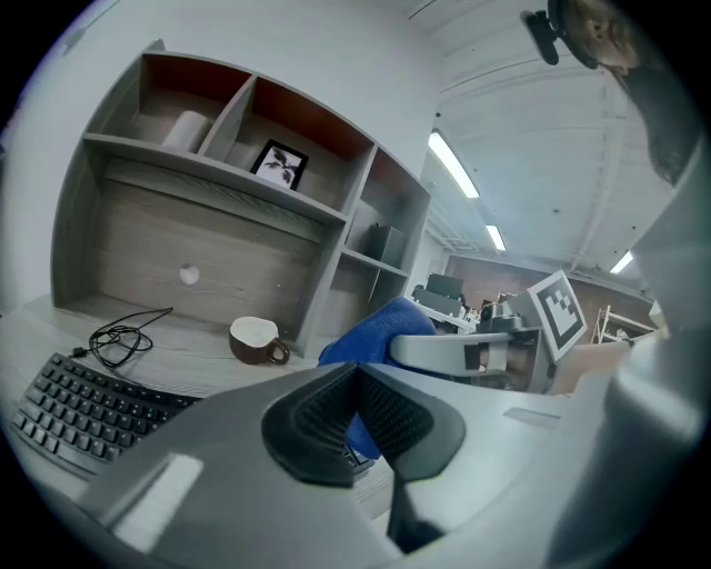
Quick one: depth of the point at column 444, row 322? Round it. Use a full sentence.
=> From where the picture was taken, the point at column 444, row 322 is about 254 cm away.
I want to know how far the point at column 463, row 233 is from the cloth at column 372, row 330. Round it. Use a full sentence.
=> Measured in 3D, the distance from the point at column 463, row 233 to the cloth at column 372, row 330 is 519 cm.
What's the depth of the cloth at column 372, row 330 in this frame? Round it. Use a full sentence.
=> The cloth at column 372, row 330 is at a depth of 15 cm.
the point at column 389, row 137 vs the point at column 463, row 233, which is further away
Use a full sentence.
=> Between the point at column 389, row 137 and the point at column 463, row 233, the more distant from the lens is the point at column 463, row 233.
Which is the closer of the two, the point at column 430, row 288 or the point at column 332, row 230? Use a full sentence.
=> Depth-wise, of the point at column 430, row 288 and the point at column 332, row 230, the nearer is the point at column 332, row 230.
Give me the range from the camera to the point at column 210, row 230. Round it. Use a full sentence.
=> By my estimate, the point at column 210, row 230 is 31 cm from the camera.
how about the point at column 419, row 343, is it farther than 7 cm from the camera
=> yes
